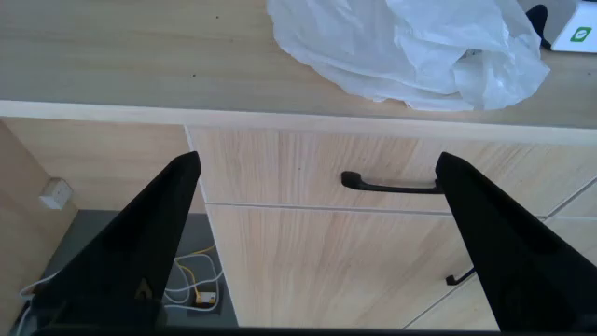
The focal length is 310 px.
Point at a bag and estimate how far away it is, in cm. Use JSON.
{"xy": [421, 47], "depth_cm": 22.6}
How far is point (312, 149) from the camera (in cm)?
32.4
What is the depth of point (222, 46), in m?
0.353
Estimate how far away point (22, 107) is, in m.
0.288
